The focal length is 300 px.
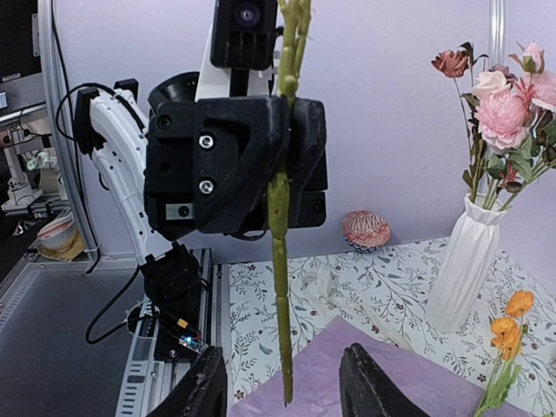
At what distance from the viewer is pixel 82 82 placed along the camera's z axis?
1.547 ft

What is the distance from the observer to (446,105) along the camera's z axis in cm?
60.4

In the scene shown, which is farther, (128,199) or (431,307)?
(431,307)

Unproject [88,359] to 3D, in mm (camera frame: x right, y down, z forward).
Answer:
(-322, 257, 382)

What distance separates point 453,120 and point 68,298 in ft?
3.23

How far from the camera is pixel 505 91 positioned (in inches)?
9.47

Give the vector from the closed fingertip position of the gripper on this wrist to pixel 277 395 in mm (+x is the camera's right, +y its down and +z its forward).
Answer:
(-3, 212, 263)

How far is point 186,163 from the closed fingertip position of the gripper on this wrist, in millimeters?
107

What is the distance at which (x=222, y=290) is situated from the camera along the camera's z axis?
56.1 cm

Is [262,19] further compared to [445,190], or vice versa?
[445,190]

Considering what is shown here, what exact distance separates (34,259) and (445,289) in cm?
96.7

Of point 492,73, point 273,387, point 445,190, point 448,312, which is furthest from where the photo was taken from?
point 445,190

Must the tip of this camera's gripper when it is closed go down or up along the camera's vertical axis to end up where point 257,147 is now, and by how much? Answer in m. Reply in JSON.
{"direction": "up", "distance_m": 0.070}

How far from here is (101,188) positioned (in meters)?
0.58

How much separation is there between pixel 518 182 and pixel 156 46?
625mm

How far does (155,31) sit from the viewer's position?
45.7cm

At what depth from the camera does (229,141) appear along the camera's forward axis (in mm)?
131

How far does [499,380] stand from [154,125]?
1.773 feet

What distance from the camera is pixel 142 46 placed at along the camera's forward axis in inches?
18.32

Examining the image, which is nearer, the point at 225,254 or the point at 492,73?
the point at 492,73

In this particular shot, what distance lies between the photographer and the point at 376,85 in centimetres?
56.7

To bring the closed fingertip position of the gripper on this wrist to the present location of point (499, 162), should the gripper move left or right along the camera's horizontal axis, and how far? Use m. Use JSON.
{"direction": "right", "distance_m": 0.254}

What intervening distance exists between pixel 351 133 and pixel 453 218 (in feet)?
1.41

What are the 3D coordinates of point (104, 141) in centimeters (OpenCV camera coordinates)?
(-26.1, -9.8, 38.3)

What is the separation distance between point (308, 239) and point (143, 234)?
16.18 inches

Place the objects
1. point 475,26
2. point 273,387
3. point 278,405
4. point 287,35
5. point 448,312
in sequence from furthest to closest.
point 475,26
point 448,312
point 273,387
point 278,405
point 287,35

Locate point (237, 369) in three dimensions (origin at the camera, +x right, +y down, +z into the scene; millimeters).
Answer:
(-63, 246, 399)
